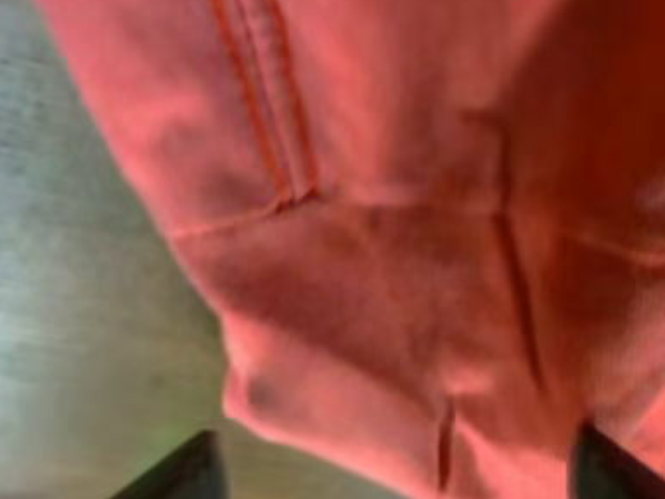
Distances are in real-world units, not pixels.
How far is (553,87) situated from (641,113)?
1.3cm

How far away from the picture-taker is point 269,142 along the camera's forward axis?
0.086m

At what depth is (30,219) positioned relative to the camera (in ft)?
0.350

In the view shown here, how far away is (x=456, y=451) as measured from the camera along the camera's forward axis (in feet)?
0.349

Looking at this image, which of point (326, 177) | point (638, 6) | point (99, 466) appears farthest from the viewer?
point (99, 466)

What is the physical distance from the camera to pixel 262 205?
92 millimetres

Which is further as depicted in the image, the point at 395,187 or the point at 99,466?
the point at 99,466

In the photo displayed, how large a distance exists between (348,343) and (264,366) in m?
0.015

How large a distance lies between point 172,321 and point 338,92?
2.57 inches

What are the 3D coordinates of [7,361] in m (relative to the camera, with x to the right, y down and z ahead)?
(-0.070, 0.025, 0.132)

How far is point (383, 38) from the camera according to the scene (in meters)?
0.076

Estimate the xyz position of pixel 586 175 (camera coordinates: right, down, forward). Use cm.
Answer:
(3.8, -1.1, 8.0)

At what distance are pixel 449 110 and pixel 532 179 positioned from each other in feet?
0.058

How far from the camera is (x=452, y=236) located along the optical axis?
0.095 metres

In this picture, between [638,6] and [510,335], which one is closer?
[638,6]

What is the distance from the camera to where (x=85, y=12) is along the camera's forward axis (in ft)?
0.249

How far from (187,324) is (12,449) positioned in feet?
0.231

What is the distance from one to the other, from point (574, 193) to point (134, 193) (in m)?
0.074

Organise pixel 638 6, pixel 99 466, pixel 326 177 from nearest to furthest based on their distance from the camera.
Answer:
pixel 638 6 → pixel 326 177 → pixel 99 466

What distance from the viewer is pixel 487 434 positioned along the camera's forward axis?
0.102 m

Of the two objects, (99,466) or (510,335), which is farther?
(99,466)

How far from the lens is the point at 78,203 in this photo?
104 millimetres

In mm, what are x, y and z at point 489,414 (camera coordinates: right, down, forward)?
(29, 31, 101)
